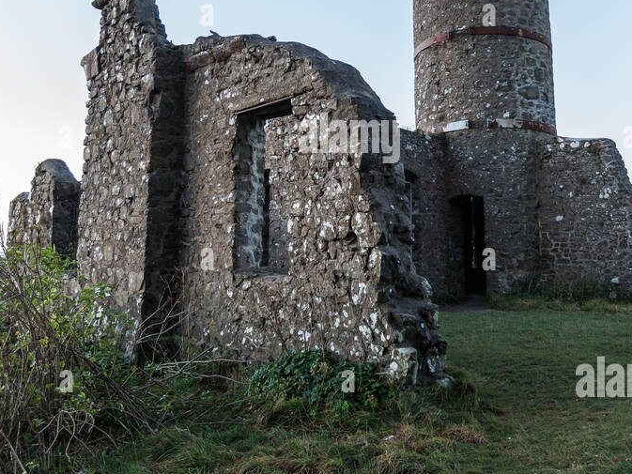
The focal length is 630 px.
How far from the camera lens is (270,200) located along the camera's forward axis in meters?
14.5

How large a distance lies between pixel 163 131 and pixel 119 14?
2152 millimetres

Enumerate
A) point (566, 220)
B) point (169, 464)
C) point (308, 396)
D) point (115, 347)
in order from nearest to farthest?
point (169, 464) < point (308, 396) < point (115, 347) < point (566, 220)

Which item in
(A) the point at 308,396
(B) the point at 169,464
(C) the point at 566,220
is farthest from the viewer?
(C) the point at 566,220

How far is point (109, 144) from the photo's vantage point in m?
8.84

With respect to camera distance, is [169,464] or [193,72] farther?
[193,72]

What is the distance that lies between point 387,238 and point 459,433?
6.19ft

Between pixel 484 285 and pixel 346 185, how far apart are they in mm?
11195

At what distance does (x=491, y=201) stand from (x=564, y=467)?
37.8 ft

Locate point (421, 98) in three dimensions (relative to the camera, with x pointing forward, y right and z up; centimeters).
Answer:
(1667, 284, 376)

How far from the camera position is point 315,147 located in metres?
6.63

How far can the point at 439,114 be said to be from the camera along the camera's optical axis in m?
16.1

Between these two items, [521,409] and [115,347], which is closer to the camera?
[521,409]

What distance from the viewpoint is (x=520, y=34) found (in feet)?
50.6

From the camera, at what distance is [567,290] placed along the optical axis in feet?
47.7

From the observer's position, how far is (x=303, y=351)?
21.0 feet

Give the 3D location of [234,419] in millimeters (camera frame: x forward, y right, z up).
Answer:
(5662, -692, -1548)

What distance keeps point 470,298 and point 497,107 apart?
4.83 m

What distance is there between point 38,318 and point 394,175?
351 centimetres

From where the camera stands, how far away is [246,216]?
7.49 m

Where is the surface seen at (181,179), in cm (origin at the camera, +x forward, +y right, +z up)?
(812, -169, 75)

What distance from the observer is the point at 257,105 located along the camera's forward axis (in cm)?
712
